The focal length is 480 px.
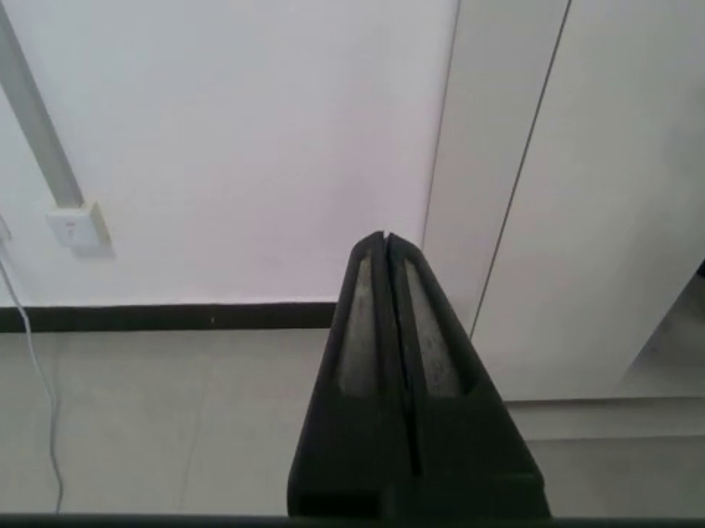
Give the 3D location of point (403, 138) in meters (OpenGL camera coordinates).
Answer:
(0.073, 0.182, -0.699)

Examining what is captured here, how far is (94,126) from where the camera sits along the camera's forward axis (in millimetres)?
659

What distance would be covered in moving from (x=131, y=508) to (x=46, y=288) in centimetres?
42.2

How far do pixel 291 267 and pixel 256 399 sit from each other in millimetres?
241

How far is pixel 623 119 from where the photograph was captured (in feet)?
1.31

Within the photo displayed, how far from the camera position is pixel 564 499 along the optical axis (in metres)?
0.74

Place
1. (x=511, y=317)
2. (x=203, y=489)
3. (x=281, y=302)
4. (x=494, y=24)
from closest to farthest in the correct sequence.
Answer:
(x=494, y=24) < (x=511, y=317) < (x=203, y=489) < (x=281, y=302)

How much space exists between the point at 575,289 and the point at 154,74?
580mm

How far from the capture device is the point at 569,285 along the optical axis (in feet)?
1.75

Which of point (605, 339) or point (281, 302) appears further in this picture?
point (281, 302)

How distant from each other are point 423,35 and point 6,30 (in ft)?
1.65

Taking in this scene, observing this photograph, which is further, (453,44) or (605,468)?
(605,468)

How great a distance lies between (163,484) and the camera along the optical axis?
739 millimetres

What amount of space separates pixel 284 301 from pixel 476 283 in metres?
0.45

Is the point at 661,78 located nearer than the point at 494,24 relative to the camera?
Yes

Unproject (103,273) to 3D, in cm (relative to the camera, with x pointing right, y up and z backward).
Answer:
(-43.6, -1.7, -83.4)

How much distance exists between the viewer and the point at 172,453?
0.77 metres

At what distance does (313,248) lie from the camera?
826mm

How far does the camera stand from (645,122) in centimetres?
40.4

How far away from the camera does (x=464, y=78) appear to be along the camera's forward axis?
0.56 metres

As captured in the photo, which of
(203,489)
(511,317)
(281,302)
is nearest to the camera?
(511,317)

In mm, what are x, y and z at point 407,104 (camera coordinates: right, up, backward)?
(76, 220, -666)

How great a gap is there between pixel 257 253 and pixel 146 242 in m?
0.18
